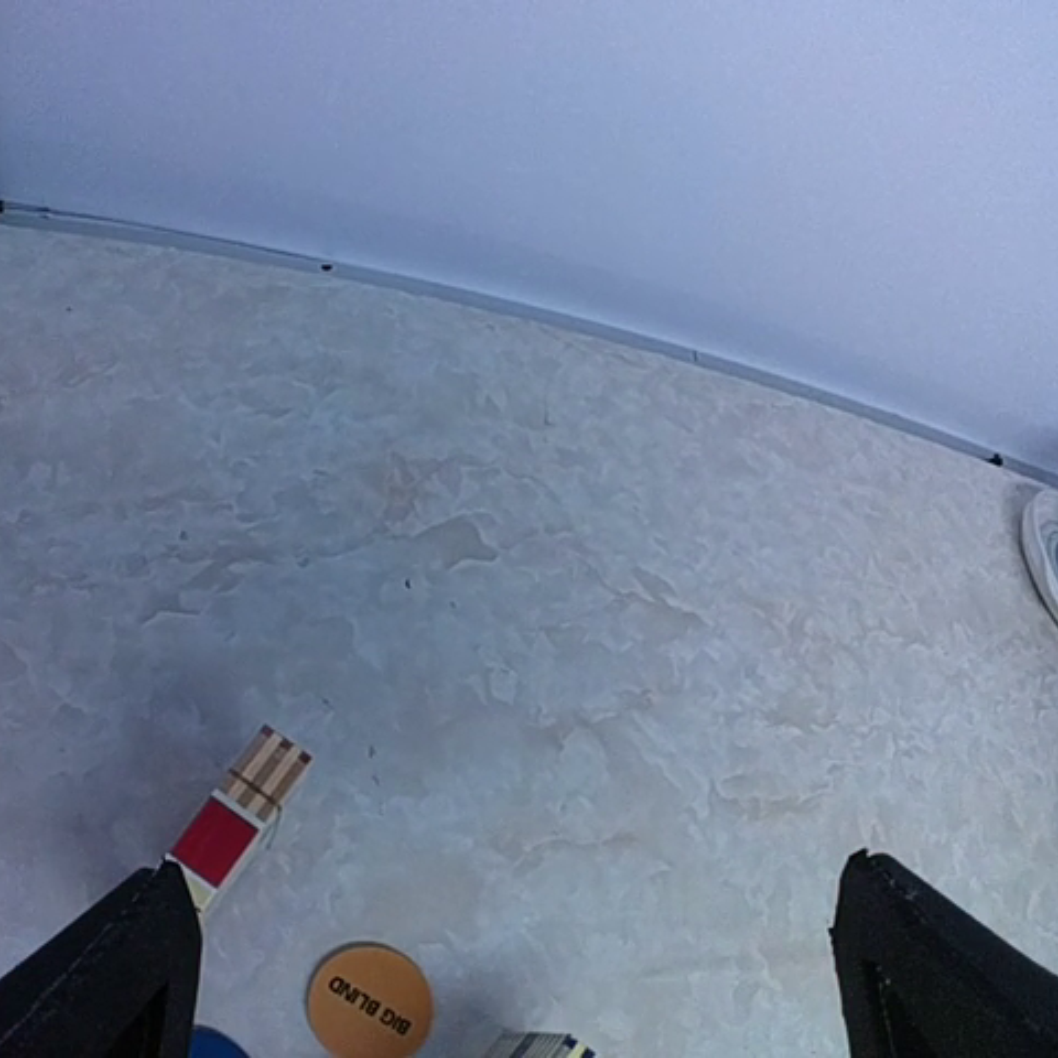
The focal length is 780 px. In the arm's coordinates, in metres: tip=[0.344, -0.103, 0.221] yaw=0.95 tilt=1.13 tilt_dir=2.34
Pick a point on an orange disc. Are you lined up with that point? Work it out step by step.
Orange disc: pixel (371, 997)
Spot straight below the gripper: (320, 988)
Gap right in the image ≈ 0.020 m
Gap up in the image ≈ -0.002 m
Image right, in the arm's axes = (cos(yaw), sin(yaw)) = (cos(0.95), sin(0.95)) = (0.582, 0.813)
Image up, in the arm's axes = (-sin(yaw), cos(yaw)) = (-0.813, 0.582)
Move = gap right × image right + gap up × image up = 0.020 × (0.582, 0.813) + (-0.002) × (-0.813, 0.582) = (0.013, 0.015) m
New position = tip + move = (0.344, -0.103) + (0.013, 0.015) = (0.357, -0.088) m
Length of the move = √(0.013² + 0.015²) = 0.01985 m
Lined up (within 0.02 m)? 0.01985 < 0.02, so yes
